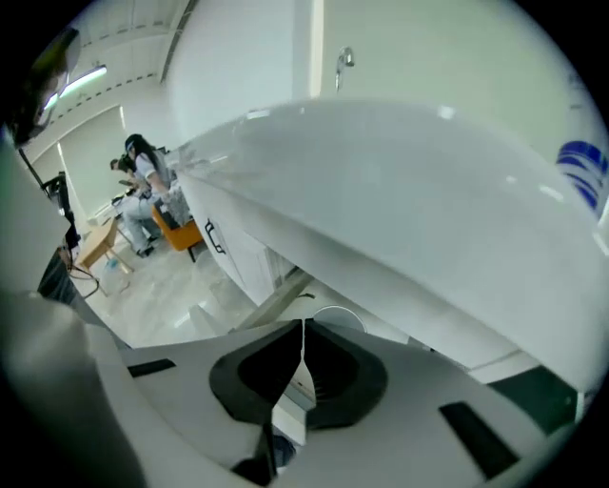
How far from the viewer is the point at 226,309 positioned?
0.752m

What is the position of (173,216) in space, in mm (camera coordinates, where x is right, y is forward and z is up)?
(-846, 715, 205)

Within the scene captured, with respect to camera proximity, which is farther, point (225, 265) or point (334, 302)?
point (225, 265)

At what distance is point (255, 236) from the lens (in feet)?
0.690

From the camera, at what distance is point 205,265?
0.949 m

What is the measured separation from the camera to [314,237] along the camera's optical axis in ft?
0.428

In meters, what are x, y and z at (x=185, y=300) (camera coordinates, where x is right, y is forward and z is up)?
(-0.804, 0.758, -0.348)

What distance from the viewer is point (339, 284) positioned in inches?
5.49

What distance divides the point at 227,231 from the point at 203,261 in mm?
919

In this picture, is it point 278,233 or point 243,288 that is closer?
point 278,233

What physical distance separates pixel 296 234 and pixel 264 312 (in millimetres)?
138

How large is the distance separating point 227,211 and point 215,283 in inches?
32.69

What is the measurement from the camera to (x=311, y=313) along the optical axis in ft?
0.844

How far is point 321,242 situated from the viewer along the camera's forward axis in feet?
0.419

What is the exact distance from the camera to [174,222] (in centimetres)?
73.8

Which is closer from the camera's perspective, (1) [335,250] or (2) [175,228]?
(1) [335,250]

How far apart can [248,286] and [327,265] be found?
448mm

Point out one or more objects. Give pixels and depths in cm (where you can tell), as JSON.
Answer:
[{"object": "white ceramic basin", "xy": [399, 190]}, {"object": "dark handle", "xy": [215, 238], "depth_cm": 42.6}]
